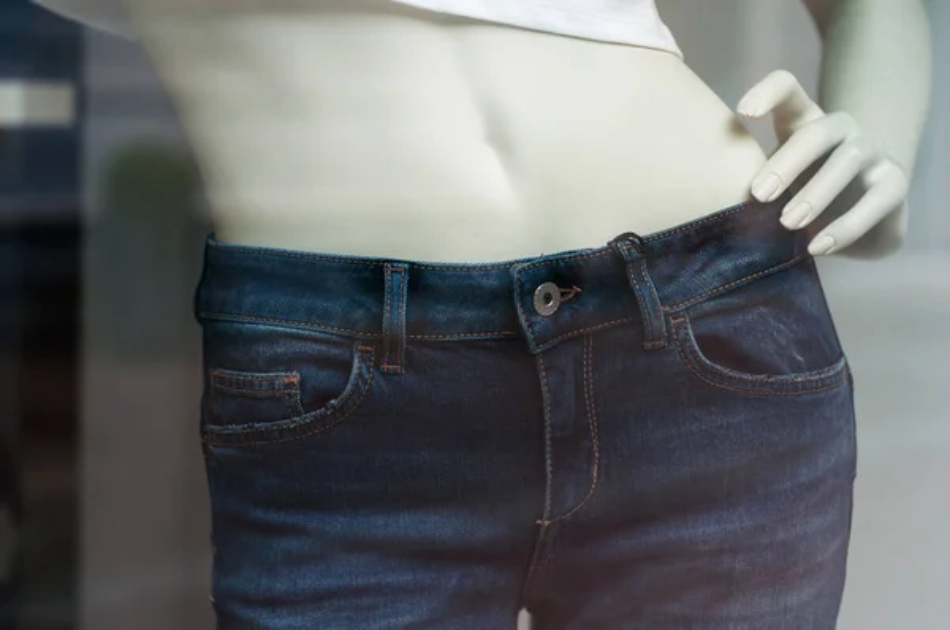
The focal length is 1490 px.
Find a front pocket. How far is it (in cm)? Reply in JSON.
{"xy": [279, 382], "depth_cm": 76.4}
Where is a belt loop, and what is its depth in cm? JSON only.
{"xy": [642, 288], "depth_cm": 77.7}
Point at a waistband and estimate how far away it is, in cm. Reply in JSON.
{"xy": [502, 285], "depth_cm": 76.9}
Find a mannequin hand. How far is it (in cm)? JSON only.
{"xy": [832, 173], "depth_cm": 81.8}
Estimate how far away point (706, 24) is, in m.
0.934
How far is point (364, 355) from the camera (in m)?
0.763
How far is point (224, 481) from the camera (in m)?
0.802
